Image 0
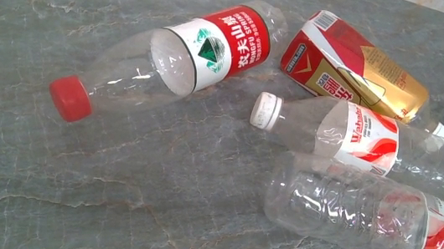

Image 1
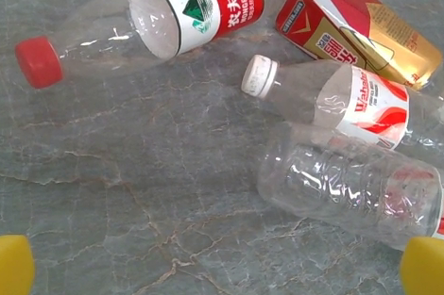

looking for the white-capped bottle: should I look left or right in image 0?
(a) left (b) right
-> b
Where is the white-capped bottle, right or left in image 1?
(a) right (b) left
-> a
